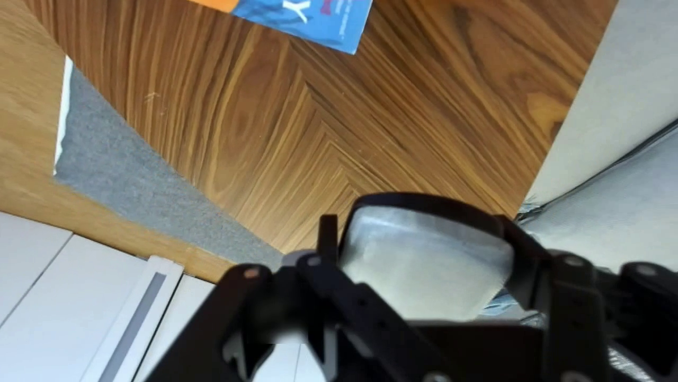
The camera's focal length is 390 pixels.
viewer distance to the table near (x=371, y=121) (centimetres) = 29.3
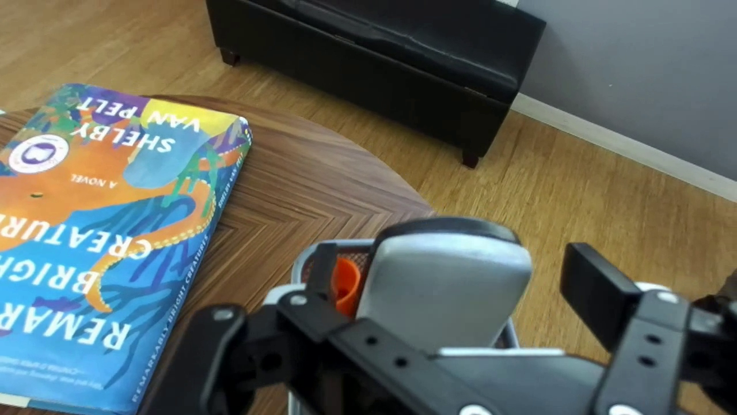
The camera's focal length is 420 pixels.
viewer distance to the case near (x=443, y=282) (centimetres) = 15.5
